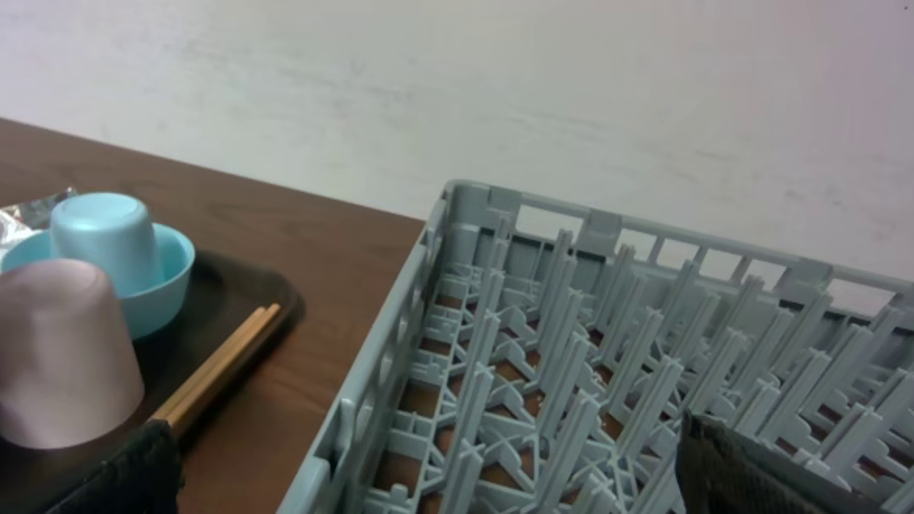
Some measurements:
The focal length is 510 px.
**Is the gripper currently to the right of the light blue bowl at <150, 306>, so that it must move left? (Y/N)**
Y.

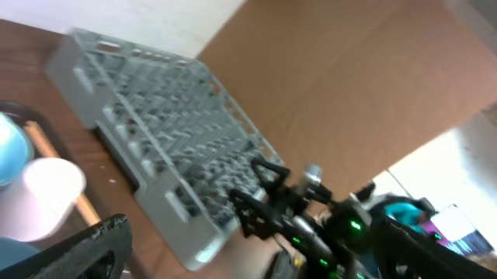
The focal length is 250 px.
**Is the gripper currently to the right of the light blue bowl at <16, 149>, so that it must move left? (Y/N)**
Y.

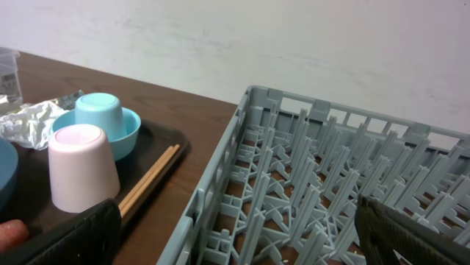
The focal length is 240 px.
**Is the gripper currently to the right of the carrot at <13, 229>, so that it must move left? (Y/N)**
Y.

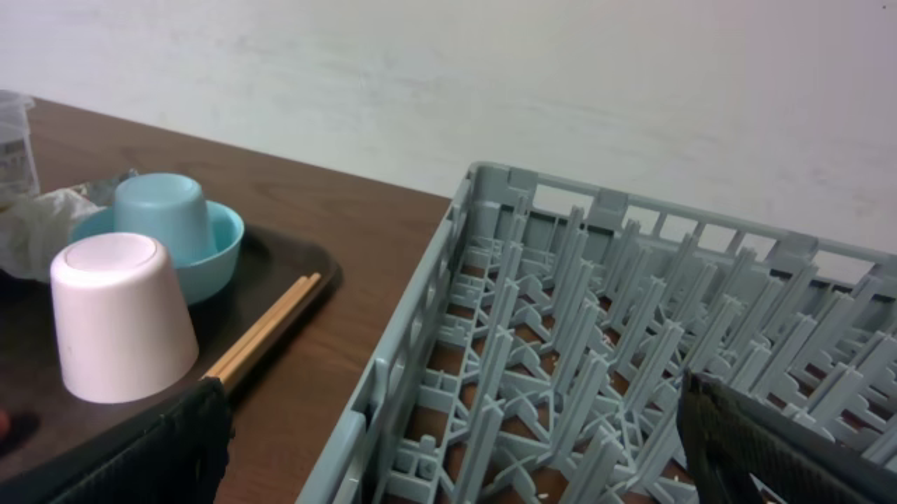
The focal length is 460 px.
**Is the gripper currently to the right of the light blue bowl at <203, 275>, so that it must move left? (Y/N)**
Y.

